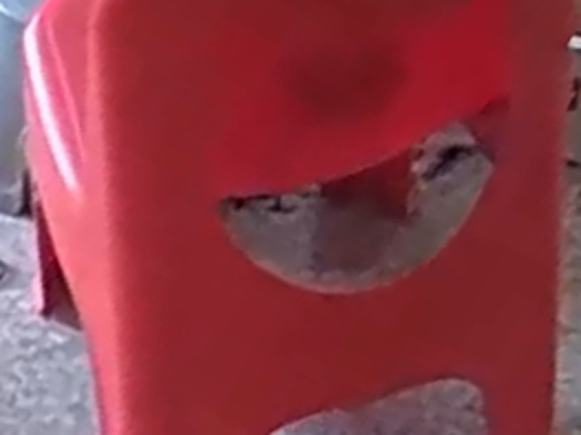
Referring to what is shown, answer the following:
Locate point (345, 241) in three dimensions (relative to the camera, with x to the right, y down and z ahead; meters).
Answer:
(0.050, 0.022, 1.341)

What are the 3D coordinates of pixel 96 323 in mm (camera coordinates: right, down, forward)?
(-129, 71, 959)

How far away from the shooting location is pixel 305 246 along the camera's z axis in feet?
4.346

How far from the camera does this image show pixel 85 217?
93.5cm

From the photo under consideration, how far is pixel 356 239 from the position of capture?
52.99 inches

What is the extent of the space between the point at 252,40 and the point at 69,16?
0.288 meters

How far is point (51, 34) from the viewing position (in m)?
1.094

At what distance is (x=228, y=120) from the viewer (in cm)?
90.0

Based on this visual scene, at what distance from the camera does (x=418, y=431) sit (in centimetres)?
124.4

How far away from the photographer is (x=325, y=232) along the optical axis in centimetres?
133.3

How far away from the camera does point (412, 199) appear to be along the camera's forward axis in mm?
1427

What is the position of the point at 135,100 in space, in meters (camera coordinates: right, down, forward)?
(-0.092, -0.070, 0.858)

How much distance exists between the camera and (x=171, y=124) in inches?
34.67
